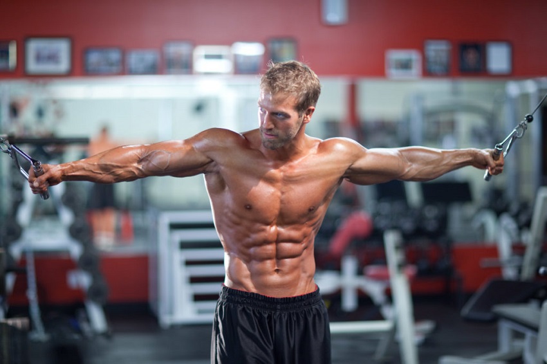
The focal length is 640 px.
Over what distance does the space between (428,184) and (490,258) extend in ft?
3.20

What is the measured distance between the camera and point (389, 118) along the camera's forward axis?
620 cm

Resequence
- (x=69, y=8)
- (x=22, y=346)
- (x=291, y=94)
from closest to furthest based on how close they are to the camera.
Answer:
(x=291, y=94), (x=22, y=346), (x=69, y=8)

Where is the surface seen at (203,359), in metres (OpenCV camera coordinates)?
(-0.45, 1.14, 4.12)

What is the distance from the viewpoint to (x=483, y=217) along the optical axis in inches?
233

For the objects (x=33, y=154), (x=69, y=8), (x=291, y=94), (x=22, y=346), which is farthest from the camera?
(x=69, y=8)

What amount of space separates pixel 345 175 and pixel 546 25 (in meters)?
4.77

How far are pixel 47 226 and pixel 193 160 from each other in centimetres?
357

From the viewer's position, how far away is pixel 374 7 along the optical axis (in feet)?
19.2

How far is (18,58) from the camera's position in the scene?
18.1 ft

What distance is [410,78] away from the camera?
19.4 feet

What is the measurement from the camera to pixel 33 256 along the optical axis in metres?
5.09

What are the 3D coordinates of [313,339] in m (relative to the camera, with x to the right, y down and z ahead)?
(0.13, 0.51, 2.06)

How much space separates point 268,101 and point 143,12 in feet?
13.3

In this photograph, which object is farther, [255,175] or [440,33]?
[440,33]

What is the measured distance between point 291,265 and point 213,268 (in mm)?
3110

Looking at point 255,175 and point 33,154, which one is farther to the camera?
point 33,154

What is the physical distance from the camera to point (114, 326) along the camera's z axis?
506cm

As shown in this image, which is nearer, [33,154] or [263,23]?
[33,154]

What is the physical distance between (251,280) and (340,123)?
4413 mm

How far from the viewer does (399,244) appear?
12.5 ft

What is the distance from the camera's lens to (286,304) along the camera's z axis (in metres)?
2.06

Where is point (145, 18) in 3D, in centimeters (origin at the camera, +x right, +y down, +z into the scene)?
(-112, -143, 563)
